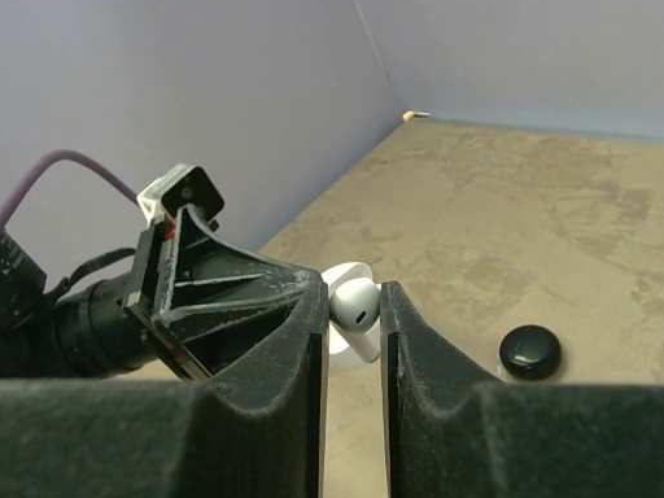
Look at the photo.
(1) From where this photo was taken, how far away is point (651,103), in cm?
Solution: Maybe 54.1 cm.
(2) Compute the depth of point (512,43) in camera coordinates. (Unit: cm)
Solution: Roughly 62.8 cm.
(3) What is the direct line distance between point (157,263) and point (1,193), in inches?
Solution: About 15.9 in apart.
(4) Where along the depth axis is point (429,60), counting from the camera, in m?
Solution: About 0.765 m from the camera.
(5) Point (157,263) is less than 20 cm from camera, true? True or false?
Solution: false
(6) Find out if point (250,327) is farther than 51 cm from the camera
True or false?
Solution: false
